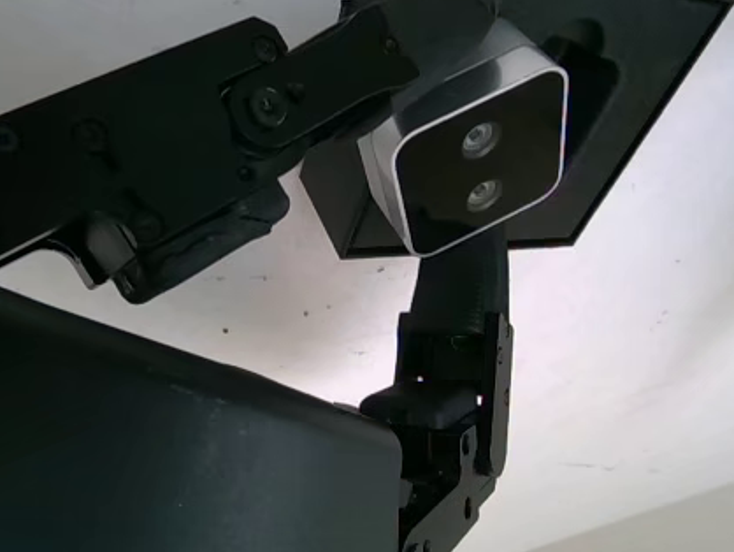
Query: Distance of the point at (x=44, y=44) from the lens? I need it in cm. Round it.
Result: 15 cm
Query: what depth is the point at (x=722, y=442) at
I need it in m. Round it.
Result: 0.71 m
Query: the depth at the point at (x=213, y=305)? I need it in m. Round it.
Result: 0.25 m
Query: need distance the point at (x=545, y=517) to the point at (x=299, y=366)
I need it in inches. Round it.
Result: 18 in
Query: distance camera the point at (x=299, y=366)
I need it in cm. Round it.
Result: 30 cm
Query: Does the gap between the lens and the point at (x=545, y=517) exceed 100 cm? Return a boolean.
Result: false
